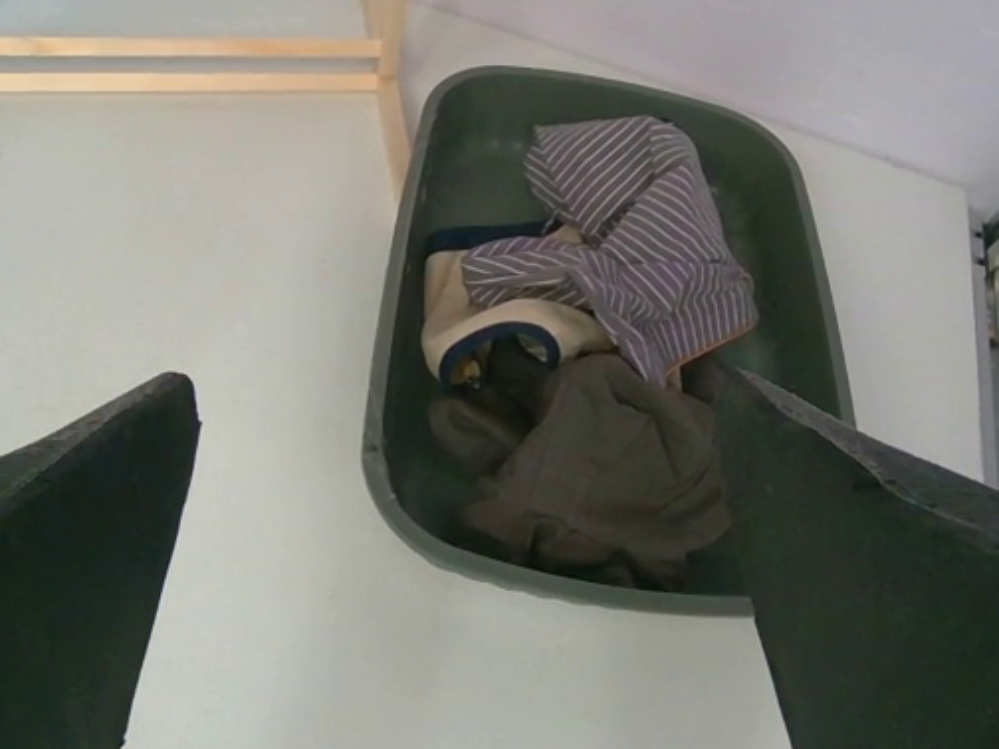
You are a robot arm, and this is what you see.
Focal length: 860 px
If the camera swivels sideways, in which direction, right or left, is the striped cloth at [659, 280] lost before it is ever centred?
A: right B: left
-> B
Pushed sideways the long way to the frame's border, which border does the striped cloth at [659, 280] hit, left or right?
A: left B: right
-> A
